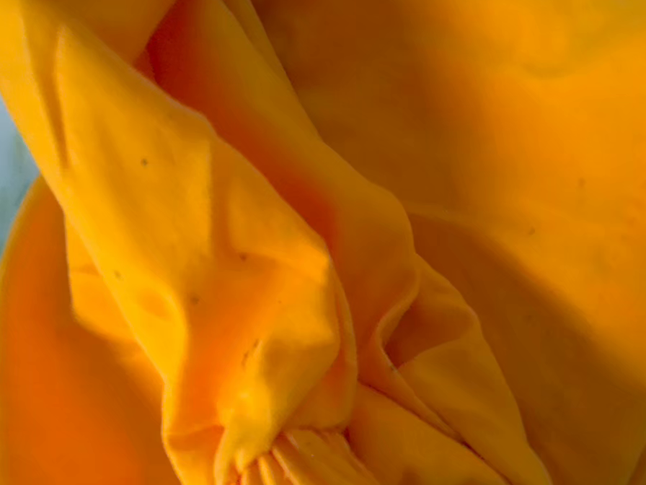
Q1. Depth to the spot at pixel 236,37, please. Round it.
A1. ~14 cm.

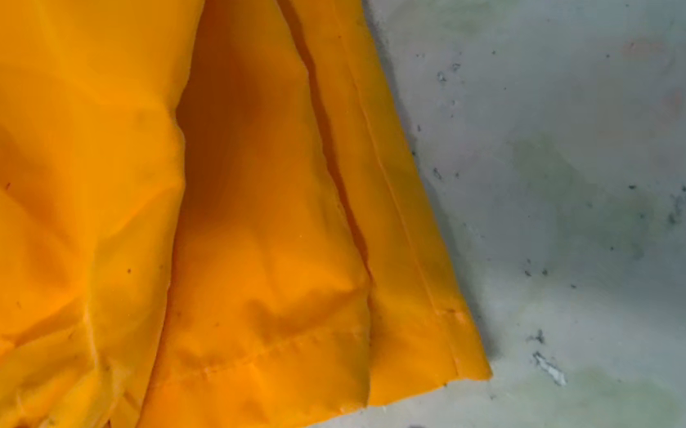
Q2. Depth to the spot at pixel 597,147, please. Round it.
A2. ~21 cm.

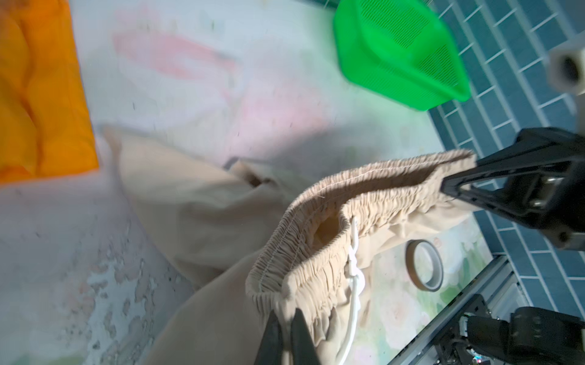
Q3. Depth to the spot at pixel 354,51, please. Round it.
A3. ~42 cm.

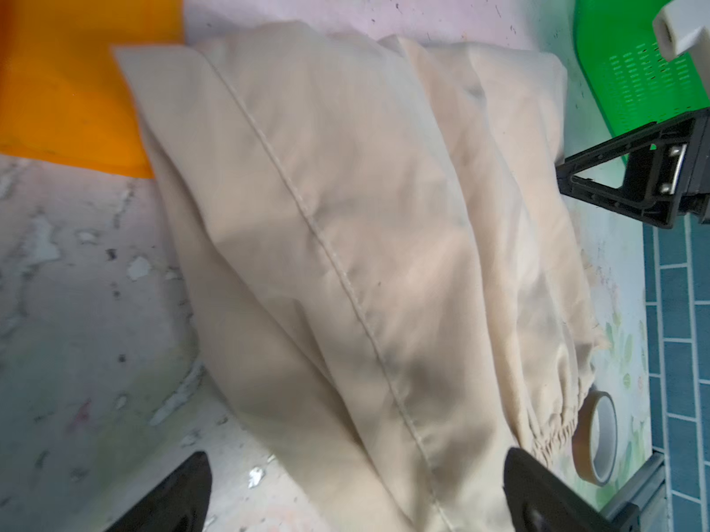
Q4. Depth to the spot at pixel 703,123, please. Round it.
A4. ~18 cm.

